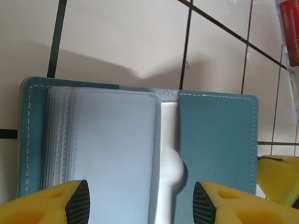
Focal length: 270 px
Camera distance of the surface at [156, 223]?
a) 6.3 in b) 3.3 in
a)
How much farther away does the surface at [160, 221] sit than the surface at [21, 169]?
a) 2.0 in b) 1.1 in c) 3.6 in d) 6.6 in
a)
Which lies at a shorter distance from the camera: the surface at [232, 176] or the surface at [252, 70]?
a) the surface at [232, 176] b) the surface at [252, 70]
a)
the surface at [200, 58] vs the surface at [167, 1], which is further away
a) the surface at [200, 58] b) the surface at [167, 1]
a)
